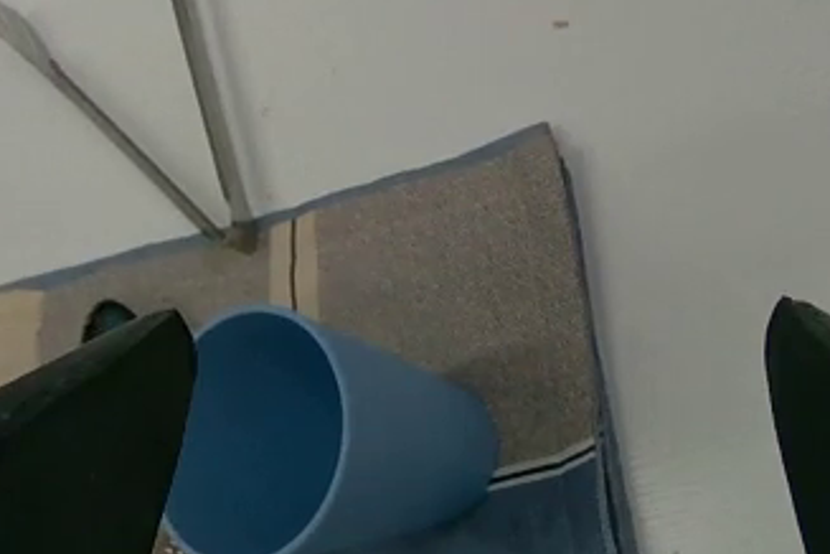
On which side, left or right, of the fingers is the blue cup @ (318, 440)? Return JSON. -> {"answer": "left"}
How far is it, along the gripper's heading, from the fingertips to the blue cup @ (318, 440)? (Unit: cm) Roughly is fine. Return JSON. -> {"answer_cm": 10}
